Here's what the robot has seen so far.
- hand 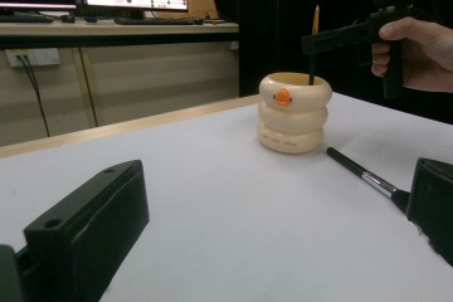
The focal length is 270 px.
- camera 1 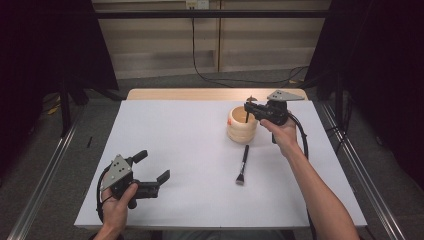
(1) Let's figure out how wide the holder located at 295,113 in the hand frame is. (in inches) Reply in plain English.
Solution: Best guess: 3.8 in.
